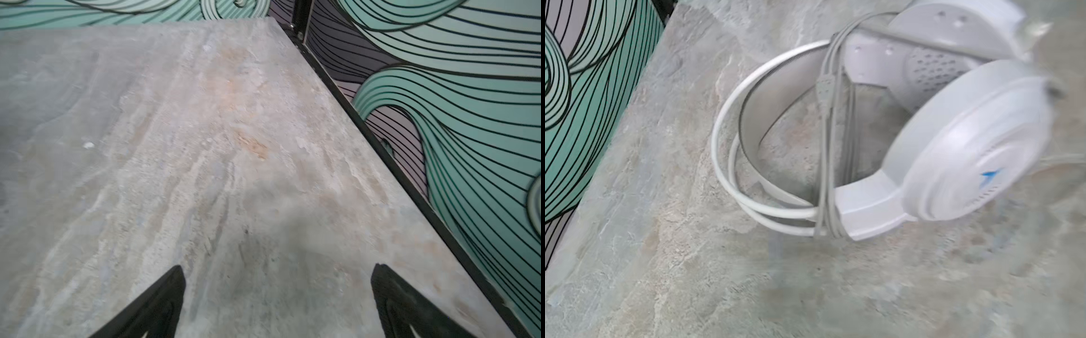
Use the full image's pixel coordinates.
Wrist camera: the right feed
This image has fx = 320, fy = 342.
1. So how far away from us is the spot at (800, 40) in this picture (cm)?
Roughly 38.8cm.
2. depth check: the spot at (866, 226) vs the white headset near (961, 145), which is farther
The spot at (866, 226).
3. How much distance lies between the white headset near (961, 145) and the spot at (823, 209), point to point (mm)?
Roughly 78mm.
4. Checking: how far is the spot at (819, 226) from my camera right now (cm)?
Roughly 20.3cm.
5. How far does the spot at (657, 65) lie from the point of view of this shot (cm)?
Roughly 39.5cm.
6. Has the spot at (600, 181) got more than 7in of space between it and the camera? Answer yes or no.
Yes.
